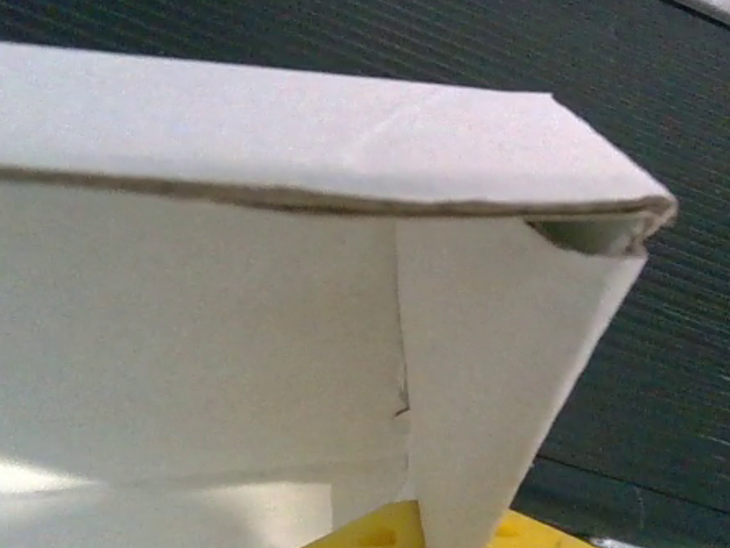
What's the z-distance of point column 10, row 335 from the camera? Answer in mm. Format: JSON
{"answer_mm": 136}
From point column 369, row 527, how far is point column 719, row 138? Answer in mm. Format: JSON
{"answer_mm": 200}
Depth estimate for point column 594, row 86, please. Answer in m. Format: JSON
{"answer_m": 0.21}
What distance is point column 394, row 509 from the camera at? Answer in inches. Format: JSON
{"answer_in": 3}
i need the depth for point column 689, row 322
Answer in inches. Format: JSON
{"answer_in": 7}
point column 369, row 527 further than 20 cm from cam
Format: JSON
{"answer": false}
